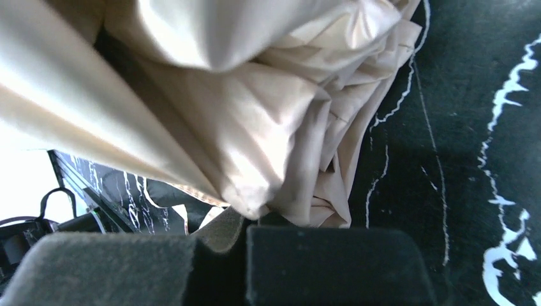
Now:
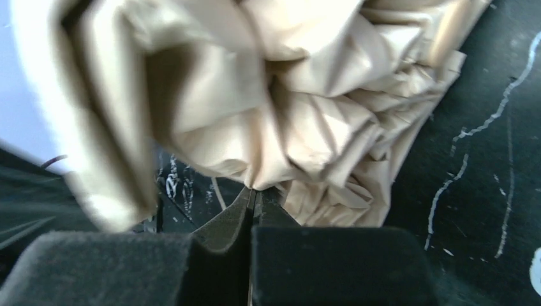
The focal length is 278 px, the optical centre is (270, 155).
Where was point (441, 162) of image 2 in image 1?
[362, 158]
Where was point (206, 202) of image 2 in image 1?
[165, 229]
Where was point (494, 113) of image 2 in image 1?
[405, 90]
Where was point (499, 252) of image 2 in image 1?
[446, 259]
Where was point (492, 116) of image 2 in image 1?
[403, 94]
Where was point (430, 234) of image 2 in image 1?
hidden
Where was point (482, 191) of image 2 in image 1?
[412, 188]
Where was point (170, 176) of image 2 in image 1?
[130, 207]
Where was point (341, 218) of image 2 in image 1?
hidden
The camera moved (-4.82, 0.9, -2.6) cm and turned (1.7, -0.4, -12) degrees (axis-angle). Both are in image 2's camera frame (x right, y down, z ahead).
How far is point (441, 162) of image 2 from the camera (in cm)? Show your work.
Match in image 1: (362, 158)
Lens distortion: small
Corrected for the turn = (362, 158) rotated by (-1.7, 0.4, 12) degrees = (361, 186)
Parallax in x = 361 - 441 = -80 px
Pixels from centre = 361 - 270 = 91 px
Depth = (focal length * move right - pixels from centre * move ahead) / parallax = (278 * (-4.82) - 91 * (-2.6)) / (-80) = (-1339.96 - (-236.6)) / (-80) = -1103.36 / (-80) = 13.8 cm
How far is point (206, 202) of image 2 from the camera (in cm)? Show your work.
Match in image 1: (165, 229)
Lens distortion: small
Corrected for the turn = (165, 229) rotated by (-1.7, 0.4, 12) degrees = (152, 214)
Parallax in x = 152 - 206 = -54 px
Pixels from centre = 152 - 270 = -118 px
Depth = (focal length * move right - pixels from centre * move ahead) / parallax = (278 * (-4.82) - (-118) * (-2.6)) / (-54) = (-1339.96 - 306.8) / (-54) = -1646.76 / (-54) = 30.5 cm
